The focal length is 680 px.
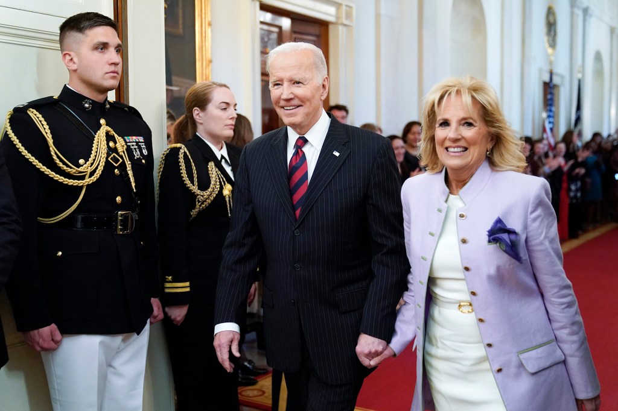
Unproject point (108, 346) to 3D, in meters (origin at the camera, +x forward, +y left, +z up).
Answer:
(2.45, 0.72, -0.51)

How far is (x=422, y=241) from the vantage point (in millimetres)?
2047

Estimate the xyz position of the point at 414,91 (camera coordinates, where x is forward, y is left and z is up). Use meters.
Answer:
(8.45, -1.32, 1.43)

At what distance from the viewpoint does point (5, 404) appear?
95.1 inches

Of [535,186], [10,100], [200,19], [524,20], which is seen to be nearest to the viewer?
[535,186]

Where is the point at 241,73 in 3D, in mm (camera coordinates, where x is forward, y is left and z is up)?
(5438, 541, 1065)

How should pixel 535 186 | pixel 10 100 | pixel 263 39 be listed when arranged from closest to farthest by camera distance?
1. pixel 535 186
2. pixel 10 100
3. pixel 263 39

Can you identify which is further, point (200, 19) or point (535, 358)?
point (200, 19)

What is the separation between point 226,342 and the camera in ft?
7.23

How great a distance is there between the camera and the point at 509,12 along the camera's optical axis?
12500 millimetres

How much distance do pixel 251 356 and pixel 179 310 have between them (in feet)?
6.27

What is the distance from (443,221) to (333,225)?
34 cm

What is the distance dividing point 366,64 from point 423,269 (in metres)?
5.79

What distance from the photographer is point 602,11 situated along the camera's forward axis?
62.0 ft

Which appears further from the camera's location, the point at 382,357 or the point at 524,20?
the point at 524,20

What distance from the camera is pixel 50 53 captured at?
258cm

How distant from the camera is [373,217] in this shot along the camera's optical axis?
214cm

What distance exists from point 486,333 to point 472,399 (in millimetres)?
212

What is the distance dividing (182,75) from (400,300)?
10.4 feet

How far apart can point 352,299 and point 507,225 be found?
555 millimetres

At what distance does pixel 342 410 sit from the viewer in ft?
7.04

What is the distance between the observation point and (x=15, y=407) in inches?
96.2
